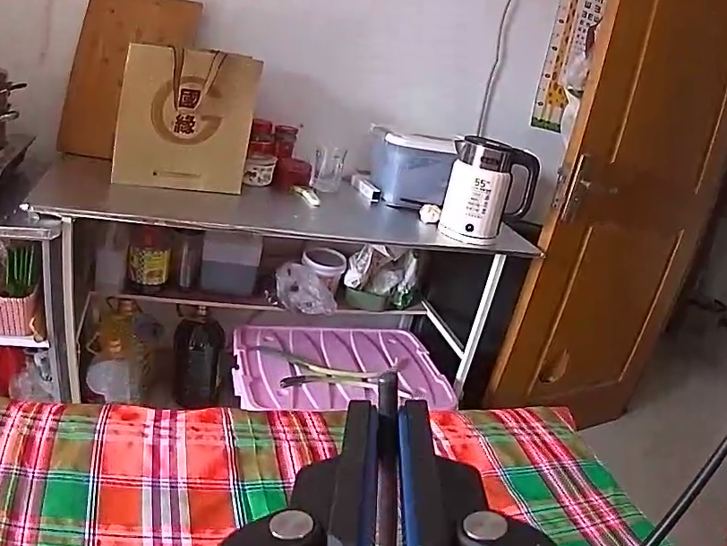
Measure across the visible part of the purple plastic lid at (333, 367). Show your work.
True size ≈ 54.6 cm
Endpoints: (235, 367), (438, 368)
Size in pixels = √((438 − 235)² + (368 − 367)²) = 203 px
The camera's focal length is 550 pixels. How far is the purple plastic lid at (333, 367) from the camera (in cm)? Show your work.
Distance from the camera = focal length × true size / size in pixels = 550 × 54.6 / 203 = 147.9 cm
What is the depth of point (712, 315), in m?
3.366
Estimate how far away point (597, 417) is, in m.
1.980
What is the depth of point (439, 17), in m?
1.493
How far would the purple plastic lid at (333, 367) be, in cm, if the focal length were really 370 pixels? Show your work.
Distance from the camera = focal length × true size / size in pixels = 370 × 54.6 / 203 = 99.5 cm
